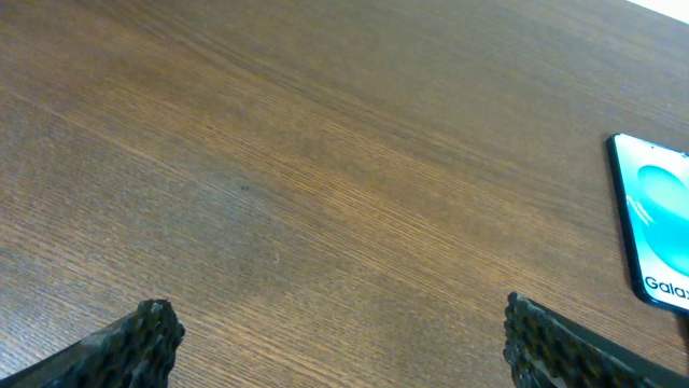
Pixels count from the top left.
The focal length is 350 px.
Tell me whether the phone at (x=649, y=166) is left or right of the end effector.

Easy: right.

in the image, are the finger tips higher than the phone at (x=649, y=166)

No.

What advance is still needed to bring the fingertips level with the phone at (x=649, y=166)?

205 mm in the pointing direction.

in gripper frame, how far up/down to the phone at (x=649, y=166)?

The gripper should go 36 mm down.

